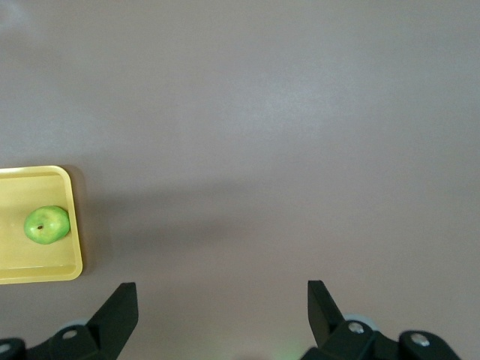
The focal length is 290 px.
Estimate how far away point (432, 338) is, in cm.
9.4
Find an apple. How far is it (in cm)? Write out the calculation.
Location: (47, 224)
Opposite edges: (46, 205), (46, 244)
Size in pixels = 244 − 205 = 39 px
True size ≈ 8.2 cm
Depth = focal length × true size ÷ size in pixels = 290 × 8.2 ÷ 39 = 61.0 cm
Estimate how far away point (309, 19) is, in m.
0.592
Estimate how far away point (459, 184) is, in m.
0.637
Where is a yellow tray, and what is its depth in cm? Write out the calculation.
Location: (32, 187)
Opposite edges: (35, 166), (41, 281)
Size in pixels = √((41 − 35)² + (281 − 166)²) = 115 px
True size ≈ 26.6 cm
Depth = focal length × true size ÷ size in pixels = 290 × 26.6 ÷ 115 = 67.1 cm
